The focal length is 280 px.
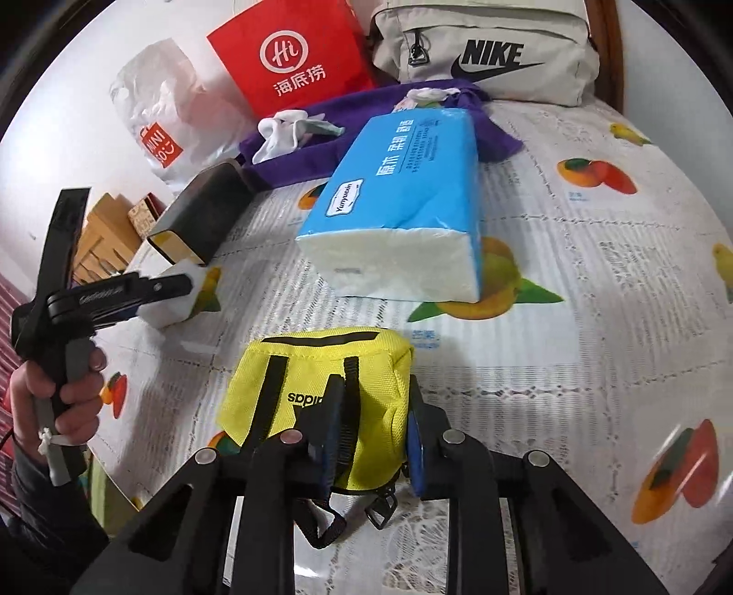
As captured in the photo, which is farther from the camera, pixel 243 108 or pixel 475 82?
pixel 243 108

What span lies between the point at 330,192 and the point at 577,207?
0.178m

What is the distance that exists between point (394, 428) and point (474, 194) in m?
0.116

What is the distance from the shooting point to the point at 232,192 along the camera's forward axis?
280 mm

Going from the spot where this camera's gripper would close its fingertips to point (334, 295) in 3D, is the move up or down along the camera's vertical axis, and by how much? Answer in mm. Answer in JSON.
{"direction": "up", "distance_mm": 47}

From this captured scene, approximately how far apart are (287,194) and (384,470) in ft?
0.936

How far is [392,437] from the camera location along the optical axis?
9.2 cm

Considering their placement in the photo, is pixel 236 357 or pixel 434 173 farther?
pixel 236 357

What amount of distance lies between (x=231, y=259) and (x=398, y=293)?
18.6 cm

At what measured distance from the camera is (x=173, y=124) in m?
0.321

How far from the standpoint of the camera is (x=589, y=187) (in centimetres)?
16.6

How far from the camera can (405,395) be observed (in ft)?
0.321

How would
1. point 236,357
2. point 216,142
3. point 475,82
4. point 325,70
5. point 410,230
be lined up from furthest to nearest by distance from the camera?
point 216,142 > point 325,70 > point 475,82 > point 236,357 > point 410,230

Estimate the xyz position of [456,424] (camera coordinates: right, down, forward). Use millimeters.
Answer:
(39, 52, 118)

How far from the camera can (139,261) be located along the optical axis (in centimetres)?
38.1

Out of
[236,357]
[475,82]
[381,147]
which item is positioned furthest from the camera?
[475,82]

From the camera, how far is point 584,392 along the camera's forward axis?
10.3cm

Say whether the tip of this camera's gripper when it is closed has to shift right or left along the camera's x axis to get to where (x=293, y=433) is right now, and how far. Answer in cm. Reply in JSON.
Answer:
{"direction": "left", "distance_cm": 2.4}

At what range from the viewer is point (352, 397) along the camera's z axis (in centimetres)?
10.3

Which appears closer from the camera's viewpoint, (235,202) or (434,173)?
(434,173)

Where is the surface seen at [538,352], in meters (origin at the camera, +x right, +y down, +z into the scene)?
(0.083, 0.021, 0.122)

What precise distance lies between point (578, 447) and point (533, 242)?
0.125 meters

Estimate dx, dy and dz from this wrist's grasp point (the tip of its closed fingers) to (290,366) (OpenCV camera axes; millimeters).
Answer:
(-38, -12, -8)

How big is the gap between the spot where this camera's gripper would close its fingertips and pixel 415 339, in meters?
0.036

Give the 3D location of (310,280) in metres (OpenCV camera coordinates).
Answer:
(-0.044, -0.022, 0.199)

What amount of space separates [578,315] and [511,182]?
127 millimetres

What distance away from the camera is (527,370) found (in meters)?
0.120
